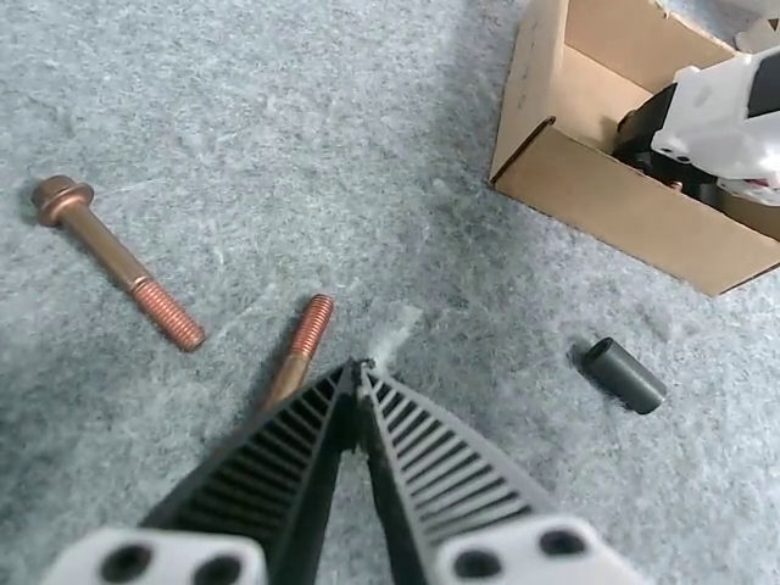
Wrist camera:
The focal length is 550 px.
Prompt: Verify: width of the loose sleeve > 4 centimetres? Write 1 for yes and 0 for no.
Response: 0

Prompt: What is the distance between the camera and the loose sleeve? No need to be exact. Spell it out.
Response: twenty-four centimetres

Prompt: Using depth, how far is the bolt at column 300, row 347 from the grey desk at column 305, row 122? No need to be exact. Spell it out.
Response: twelve centimetres

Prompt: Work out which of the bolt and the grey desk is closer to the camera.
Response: the bolt

